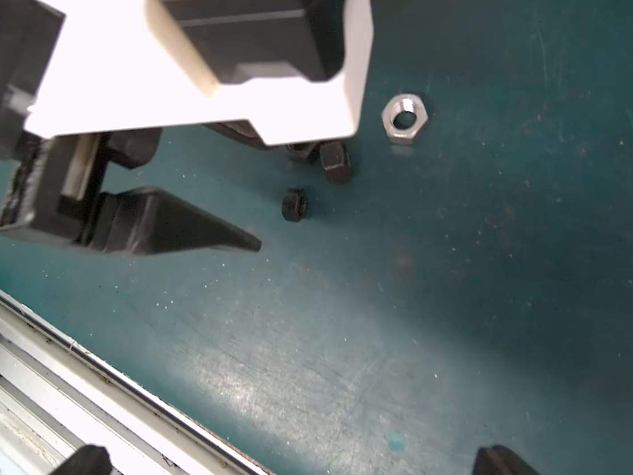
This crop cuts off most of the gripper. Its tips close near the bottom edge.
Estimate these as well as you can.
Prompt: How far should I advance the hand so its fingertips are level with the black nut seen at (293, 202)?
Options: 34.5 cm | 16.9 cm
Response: 16.9 cm

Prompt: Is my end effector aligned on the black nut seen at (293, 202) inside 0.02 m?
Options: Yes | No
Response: Yes

